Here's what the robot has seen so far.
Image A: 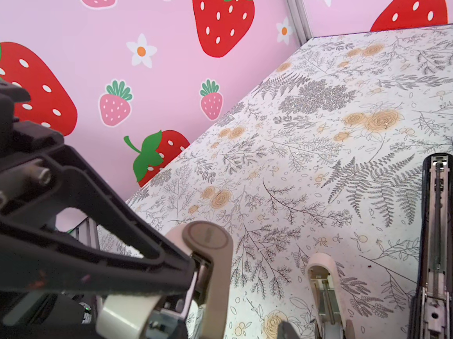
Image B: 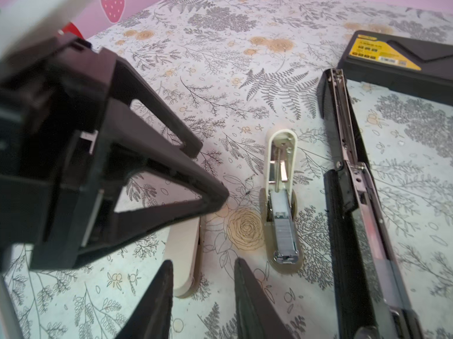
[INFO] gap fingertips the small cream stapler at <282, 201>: 0.11 m
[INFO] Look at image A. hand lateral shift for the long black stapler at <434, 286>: right 0.15 m
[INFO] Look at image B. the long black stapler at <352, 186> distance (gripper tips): 0.15 m
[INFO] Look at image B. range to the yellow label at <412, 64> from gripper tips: 0.34 m
